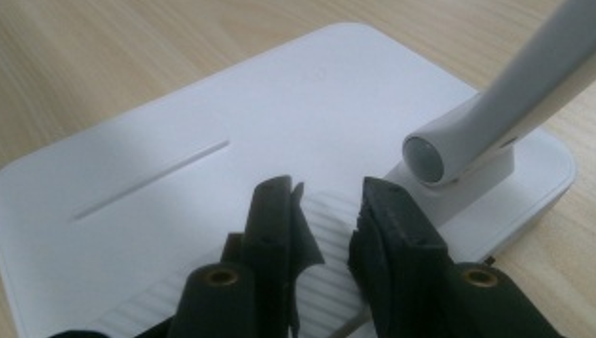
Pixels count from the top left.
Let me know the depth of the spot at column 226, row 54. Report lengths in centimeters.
Its depth is about 20.5 cm.
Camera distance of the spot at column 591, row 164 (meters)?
It's 0.163 m away.
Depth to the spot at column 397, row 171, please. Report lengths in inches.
The depth is 4.2 in.
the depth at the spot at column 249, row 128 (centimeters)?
It's about 15.3 cm away.
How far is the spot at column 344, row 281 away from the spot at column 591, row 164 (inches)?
4.9 in or so.
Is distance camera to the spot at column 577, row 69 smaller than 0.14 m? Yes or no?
yes
